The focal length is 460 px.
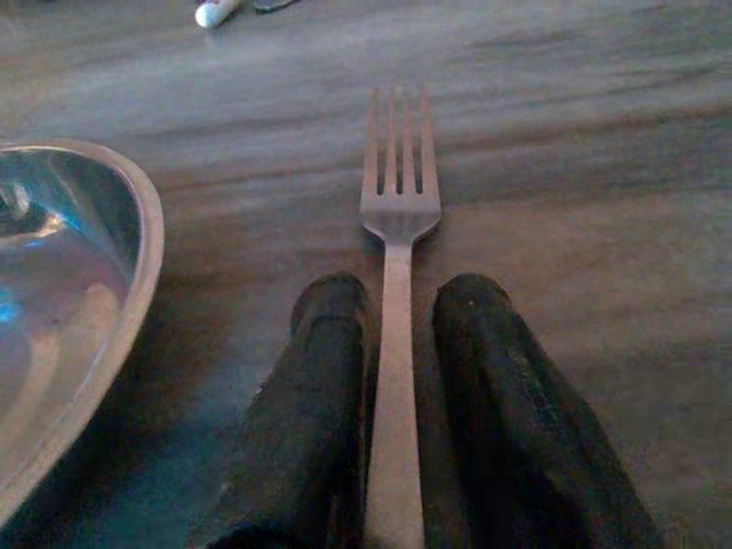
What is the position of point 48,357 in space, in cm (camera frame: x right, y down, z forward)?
(-8.0, 2.3, 11.6)

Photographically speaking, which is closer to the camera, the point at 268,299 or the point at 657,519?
the point at 657,519

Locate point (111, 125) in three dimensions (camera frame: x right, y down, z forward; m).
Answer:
(-0.109, -0.061, 0.199)

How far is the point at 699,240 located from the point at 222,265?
124 mm

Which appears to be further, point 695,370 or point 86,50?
point 86,50

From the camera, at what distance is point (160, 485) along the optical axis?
0.090m

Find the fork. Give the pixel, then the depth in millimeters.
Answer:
(396, 219), 130 millimeters

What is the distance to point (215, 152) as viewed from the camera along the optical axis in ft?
0.561

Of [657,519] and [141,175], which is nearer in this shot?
[657,519]

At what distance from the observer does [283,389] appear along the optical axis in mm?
65

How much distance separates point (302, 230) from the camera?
0.136 m

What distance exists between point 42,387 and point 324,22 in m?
0.215

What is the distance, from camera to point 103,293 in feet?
0.408

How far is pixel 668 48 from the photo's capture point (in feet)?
0.583

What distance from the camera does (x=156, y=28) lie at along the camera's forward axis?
275 millimetres

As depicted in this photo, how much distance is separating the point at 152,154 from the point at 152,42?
122 millimetres

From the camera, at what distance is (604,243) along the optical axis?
0.118m

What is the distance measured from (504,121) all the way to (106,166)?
0.124 metres
